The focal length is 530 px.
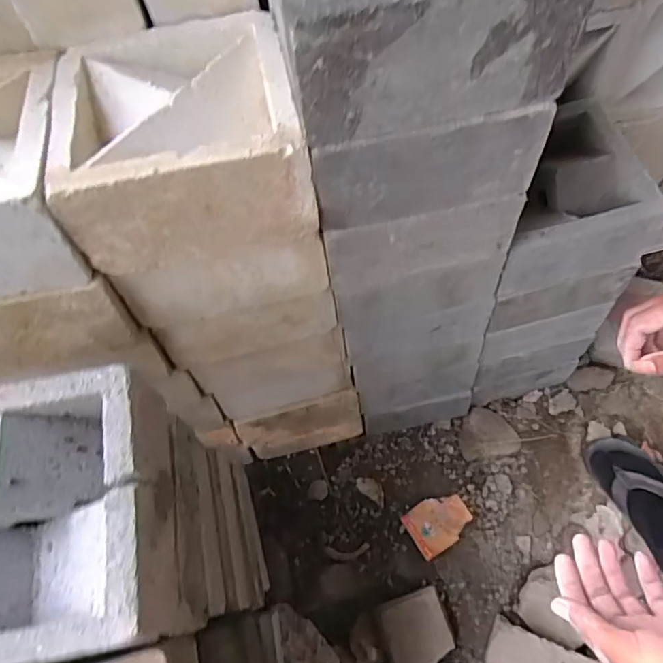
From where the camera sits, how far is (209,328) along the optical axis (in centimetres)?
60.1

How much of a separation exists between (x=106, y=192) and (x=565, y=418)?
914mm

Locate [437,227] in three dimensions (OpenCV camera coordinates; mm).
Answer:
(103, -101, 519)

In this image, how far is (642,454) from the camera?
95.1cm

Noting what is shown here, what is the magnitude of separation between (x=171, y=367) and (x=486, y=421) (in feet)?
2.038

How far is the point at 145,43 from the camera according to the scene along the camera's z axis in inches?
19.33

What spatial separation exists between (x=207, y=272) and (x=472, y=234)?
0.265m

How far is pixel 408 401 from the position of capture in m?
0.907

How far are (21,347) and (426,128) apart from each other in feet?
1.380

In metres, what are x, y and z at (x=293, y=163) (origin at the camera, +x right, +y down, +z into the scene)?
(-0.029, -0.128, 0.413)

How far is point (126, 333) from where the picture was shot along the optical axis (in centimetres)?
54.6

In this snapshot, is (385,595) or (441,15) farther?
(385,595)

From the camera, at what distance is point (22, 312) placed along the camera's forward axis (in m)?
0.482

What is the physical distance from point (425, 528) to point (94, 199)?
2.512 feet

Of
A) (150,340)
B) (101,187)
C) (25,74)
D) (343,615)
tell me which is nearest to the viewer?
(101,187)

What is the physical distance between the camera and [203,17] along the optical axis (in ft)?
1.646

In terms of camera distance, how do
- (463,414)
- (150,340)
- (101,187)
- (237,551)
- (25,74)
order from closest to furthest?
(101,187) → (25,74) → (150,340) → (237,551) → (463,414)

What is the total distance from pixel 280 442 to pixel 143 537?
54.8 cm

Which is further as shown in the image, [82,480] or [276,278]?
[276,278]

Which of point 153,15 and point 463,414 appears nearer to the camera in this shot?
point 153,15

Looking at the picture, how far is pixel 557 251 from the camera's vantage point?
24.61 inches

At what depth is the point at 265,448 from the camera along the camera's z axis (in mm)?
947

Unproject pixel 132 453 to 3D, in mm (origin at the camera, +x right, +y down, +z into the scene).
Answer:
(-150, 92, 404)
